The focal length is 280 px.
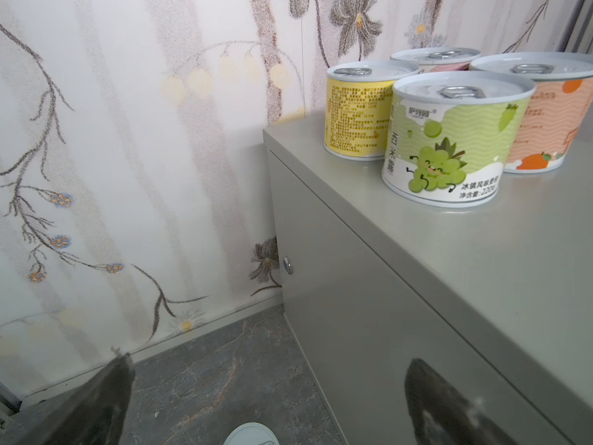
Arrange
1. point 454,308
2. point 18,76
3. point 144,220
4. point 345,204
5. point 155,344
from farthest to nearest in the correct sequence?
point 155,344 → point 144,220 → point 18,76 → point 345,204 → point 454,308

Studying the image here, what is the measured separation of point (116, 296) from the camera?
1.461 feet

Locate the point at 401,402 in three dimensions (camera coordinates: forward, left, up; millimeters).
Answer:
(218, -75, -123)

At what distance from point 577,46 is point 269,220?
28.27 inches

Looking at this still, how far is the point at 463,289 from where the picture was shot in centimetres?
13.9

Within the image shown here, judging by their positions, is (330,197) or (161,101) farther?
(161,101)

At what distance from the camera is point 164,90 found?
0.34 meters

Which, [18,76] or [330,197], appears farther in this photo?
[18,76]

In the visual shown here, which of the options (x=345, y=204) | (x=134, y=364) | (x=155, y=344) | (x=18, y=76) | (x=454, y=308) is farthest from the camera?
(x=155, y=344)

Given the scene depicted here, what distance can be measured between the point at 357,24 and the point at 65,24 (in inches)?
15.07

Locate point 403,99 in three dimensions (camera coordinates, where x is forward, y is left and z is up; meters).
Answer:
(0.176, -0.065, 0.072)

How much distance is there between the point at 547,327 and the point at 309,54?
0.40 metres

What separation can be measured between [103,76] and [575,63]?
1.430ft

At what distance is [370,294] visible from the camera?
21.0cm

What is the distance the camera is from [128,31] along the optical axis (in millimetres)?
292

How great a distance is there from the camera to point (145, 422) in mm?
406

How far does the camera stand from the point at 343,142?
24.5 cm

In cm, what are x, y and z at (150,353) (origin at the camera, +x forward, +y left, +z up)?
(49.1, 26.9, -22.5)

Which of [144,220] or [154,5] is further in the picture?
[144,220]

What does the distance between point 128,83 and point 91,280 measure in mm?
292

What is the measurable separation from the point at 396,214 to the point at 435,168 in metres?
0.03

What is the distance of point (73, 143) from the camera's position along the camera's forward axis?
317mm

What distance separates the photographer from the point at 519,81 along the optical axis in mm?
181
